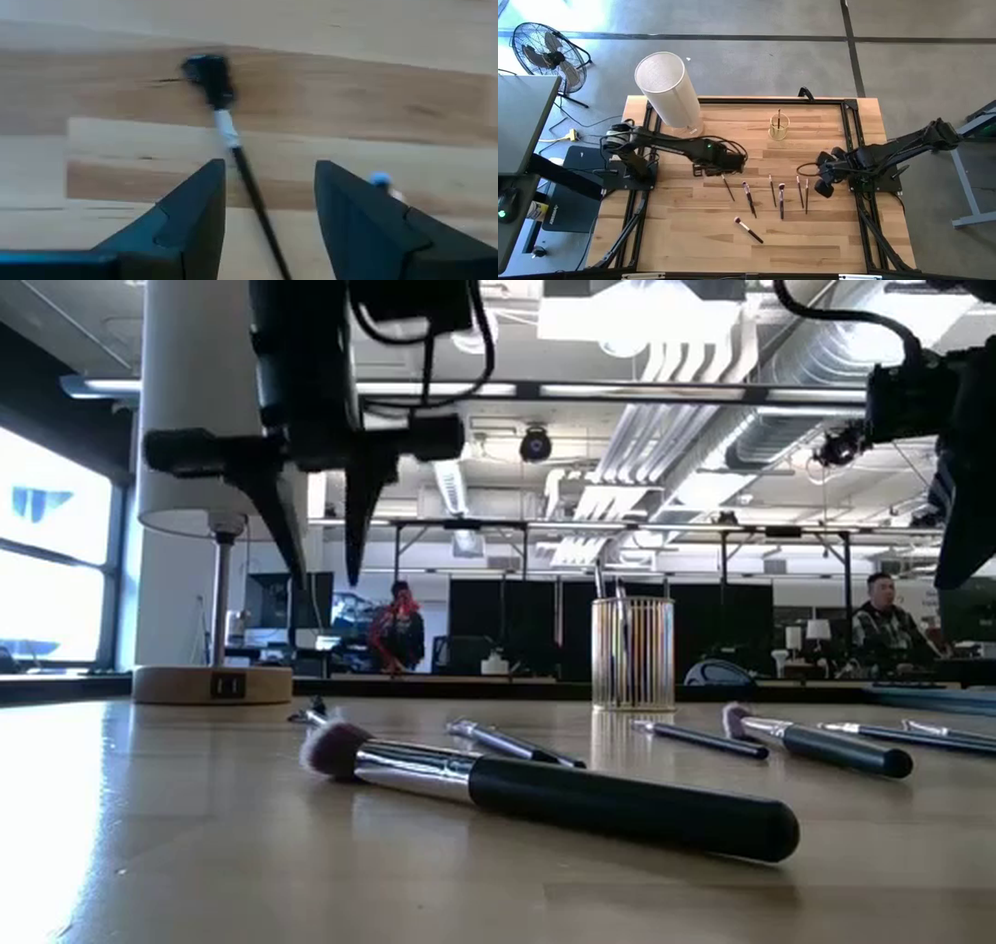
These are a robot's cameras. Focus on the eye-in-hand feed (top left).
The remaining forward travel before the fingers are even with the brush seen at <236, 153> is 79 mm.
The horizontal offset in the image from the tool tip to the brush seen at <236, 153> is 15 mm left.
